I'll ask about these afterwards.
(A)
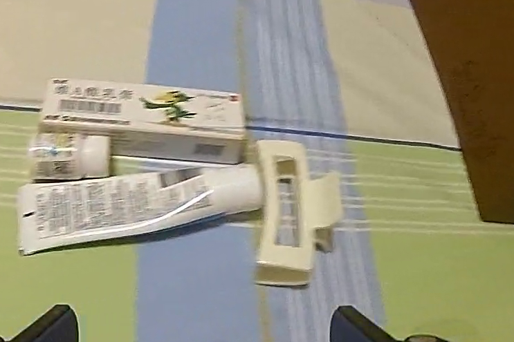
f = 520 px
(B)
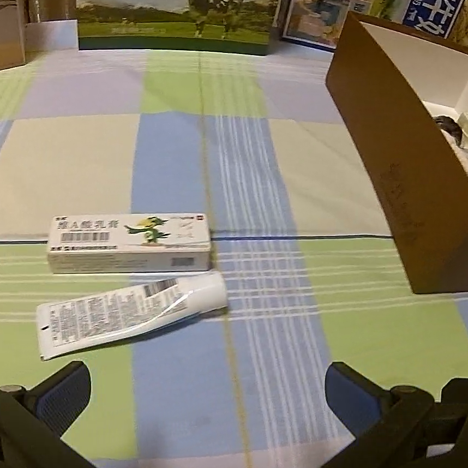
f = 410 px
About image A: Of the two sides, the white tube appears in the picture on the left.
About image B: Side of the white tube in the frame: left.
